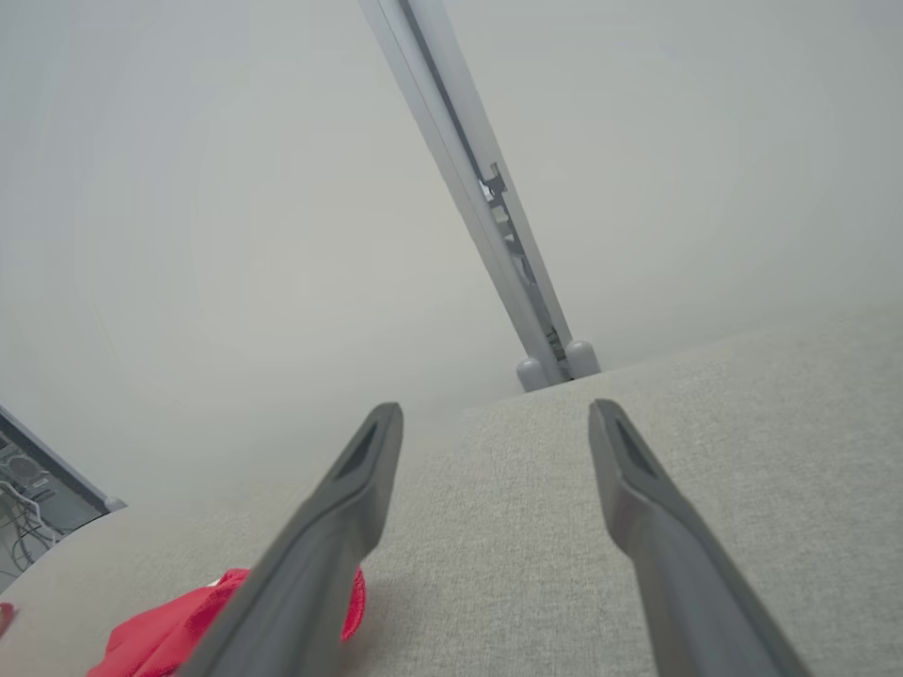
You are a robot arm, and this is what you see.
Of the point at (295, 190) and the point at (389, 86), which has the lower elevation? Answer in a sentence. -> The point at (295, 190) is lower.
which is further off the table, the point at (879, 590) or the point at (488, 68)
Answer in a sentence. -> It's the point at (488, 68).
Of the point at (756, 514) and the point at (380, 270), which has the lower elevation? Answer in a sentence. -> It's the point at (756, 514).
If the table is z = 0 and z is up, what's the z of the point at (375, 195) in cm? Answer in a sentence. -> Its height is 18.4 centimetres.
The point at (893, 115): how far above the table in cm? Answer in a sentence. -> Its height is 5.4 centimetres.
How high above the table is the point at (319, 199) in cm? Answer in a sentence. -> Its height is 20.7 centimetres.
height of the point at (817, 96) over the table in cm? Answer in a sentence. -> Its height is 9.8 centimetres.
